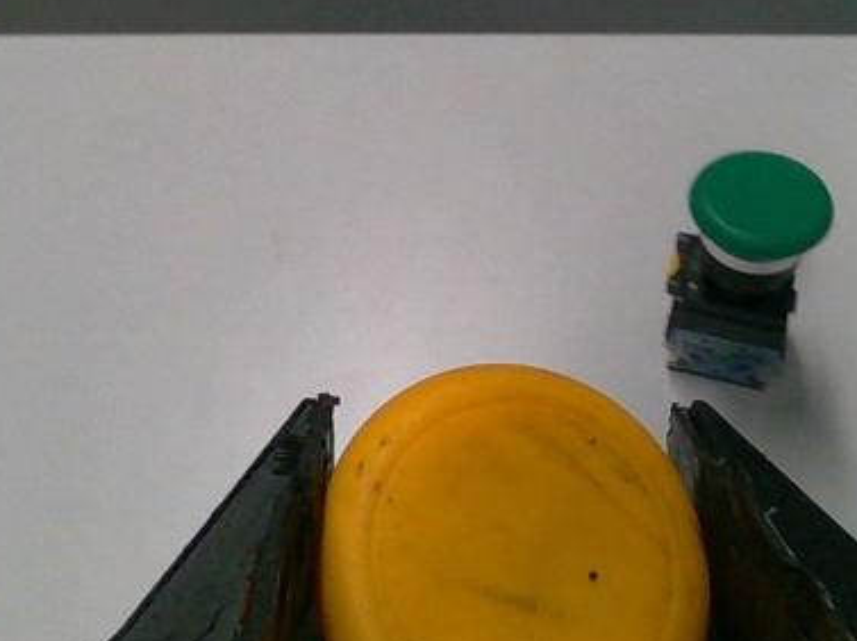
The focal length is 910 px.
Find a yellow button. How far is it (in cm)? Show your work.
Pixel: (512, 562)
Endpoints: (321, 563), (705, 563)
Span in pixels = 705 - 321 = 384 px
Real span ≈ 3.5 cm
Distance = focal length · real span / span in pixels = 910 · 3.5 / 384 = 8.3 cm
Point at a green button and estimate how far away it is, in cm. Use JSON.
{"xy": [749, 269], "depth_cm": 24.8}
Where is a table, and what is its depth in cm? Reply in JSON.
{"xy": [19, 239], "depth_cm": 36.7}
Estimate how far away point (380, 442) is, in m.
0.085
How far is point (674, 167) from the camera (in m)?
0.353
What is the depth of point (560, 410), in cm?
8.7
